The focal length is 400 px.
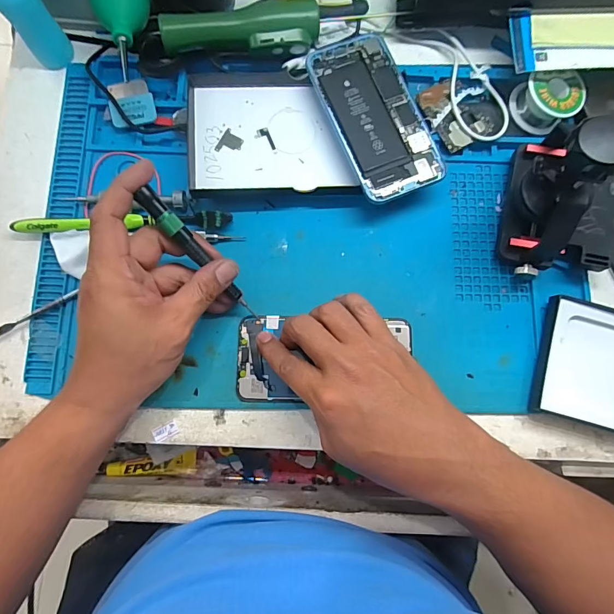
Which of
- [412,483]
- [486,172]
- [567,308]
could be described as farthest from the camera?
[486,172]

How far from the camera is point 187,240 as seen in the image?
29.8 centimetres

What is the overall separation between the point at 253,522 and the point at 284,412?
0.296 ft

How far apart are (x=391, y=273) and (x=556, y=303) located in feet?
0.447

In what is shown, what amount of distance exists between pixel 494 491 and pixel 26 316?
1.253ft

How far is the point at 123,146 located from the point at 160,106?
5.0cm

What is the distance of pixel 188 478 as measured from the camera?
410mm

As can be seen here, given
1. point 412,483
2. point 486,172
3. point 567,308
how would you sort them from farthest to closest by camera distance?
1. point 486,172
2. point 567,308
3. point 412,483

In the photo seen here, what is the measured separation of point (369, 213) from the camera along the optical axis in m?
0.358

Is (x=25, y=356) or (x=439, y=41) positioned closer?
(x=25, y=356)

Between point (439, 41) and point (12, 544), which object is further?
point (439, 41)

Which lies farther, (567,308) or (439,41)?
(439,41)

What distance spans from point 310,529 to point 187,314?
0.633 feet

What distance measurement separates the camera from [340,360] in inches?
10.36

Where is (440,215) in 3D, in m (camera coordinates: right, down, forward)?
(0.121, -0.083, 0.360)

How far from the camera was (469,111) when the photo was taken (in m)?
0.371

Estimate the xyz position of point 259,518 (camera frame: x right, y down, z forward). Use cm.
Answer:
(-3.9, 17.3, 32.4)

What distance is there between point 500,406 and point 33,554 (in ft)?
1.198

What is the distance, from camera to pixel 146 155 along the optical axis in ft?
1.207

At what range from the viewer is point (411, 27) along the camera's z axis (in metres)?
0.381

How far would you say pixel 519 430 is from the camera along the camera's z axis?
331 millimetres

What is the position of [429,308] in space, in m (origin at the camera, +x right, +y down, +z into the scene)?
(0.107, 0.001, 0.346)

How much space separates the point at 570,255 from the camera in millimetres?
349
